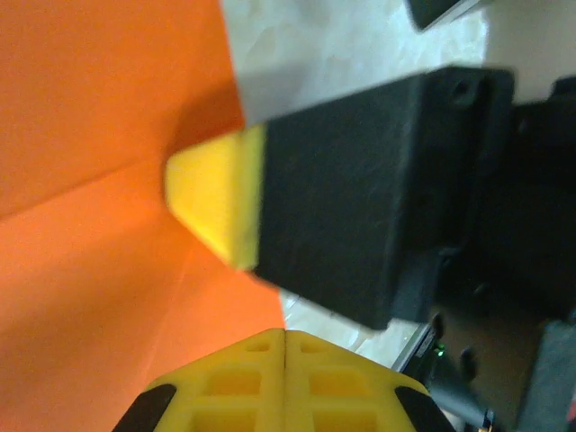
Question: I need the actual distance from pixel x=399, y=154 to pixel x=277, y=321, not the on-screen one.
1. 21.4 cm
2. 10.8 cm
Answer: 2. 10.8 cm

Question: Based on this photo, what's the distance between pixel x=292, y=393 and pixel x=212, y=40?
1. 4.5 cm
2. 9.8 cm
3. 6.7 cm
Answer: 2. 9.8 cm

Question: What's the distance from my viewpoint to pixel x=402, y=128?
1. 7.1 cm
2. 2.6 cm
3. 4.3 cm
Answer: 1. 7.1 cm

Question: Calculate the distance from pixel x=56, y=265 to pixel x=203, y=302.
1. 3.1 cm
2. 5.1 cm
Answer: 2. 5.1 cm

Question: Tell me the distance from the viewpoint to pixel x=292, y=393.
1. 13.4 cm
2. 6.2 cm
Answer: 2. 6.2 cm

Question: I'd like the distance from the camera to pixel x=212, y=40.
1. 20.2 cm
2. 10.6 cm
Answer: 2. 10.6 cm

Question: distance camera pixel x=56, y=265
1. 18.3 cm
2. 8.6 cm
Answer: 2. 8.6 cm

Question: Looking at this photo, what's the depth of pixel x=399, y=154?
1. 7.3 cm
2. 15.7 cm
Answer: 1. 7.3 cm

